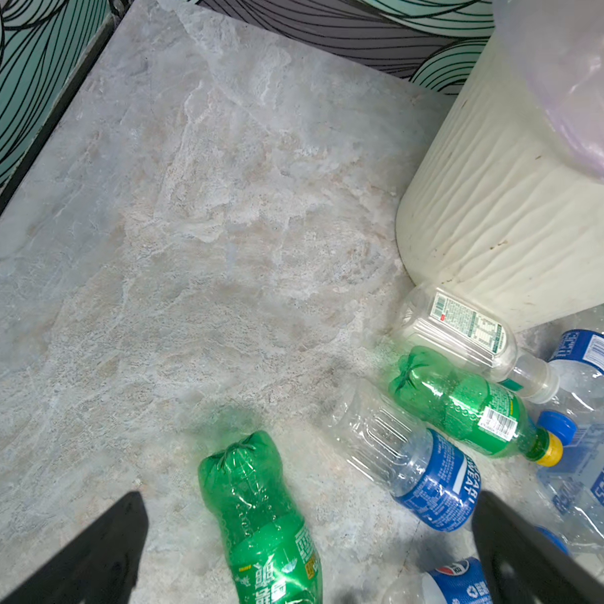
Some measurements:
<question>If the photo were a map with north at the top, would the green bottle near 271,552 be north of the Pocari bottle near 385,441?</question>
<answer>No.</answer>
<question>Would pulling the green bottle near 271,552 toward the Pocari bottle near 385,441 mean dragging it to the right in the image?</question>
<answer>Yes.</answer>
<question>Which of the green bottle near 271,552 or the Pocari bottle near 385,441 leaves more empty space between itself and the top of the image?</question>
<answer>The green bottle.</answer>
